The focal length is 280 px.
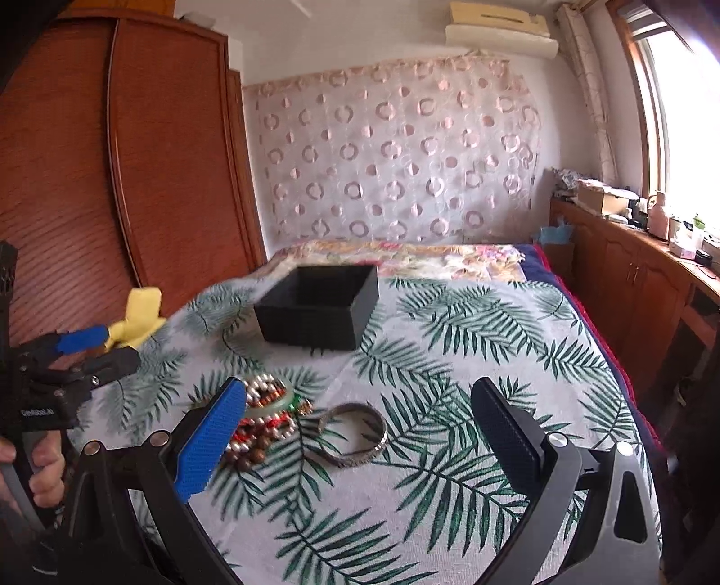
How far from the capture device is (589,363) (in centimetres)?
22.8

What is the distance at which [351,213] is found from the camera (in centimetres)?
220.1

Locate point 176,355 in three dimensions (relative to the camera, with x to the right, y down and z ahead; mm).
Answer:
(-272, 77, 344)

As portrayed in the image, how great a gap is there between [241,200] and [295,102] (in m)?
1.192

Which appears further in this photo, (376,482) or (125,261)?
(125,261)

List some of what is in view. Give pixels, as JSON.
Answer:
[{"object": "silver bangle", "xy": [353, 434]}]

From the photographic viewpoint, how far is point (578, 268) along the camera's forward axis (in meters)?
1.384

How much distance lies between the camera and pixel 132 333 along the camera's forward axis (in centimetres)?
55.2

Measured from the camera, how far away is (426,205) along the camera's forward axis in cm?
204.3

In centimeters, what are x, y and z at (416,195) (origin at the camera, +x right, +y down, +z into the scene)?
(45.3, -84.9, 201.9)

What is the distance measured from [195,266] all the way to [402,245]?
42.43 inches

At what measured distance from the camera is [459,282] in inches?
17.43

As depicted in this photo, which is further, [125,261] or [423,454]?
[125,261]

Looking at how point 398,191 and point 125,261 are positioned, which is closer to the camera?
point 125,261

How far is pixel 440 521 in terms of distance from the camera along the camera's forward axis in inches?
5.48

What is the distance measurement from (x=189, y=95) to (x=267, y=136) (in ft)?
4.170

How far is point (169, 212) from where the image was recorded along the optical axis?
2.922 feet

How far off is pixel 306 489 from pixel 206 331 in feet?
1.042
